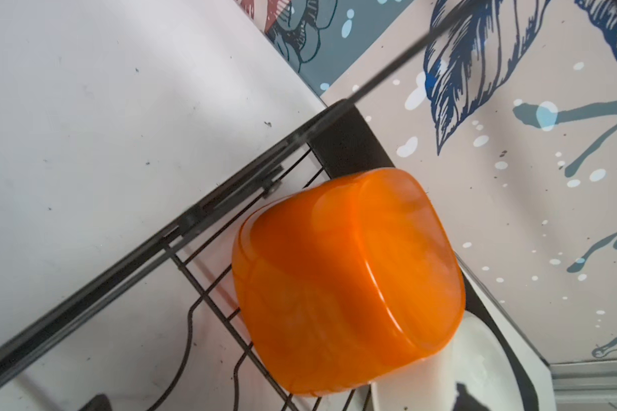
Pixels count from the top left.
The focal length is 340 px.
Which way, up or down in the image, would the orange bowl at (350, 288) have to slide to end up at the white bowl at (413, 394)?
Answer:
Down
Does the orange bowl at (350, 288) measure wider than 21 cm? Write 1 for yes and 0 for no.
Answer:
0
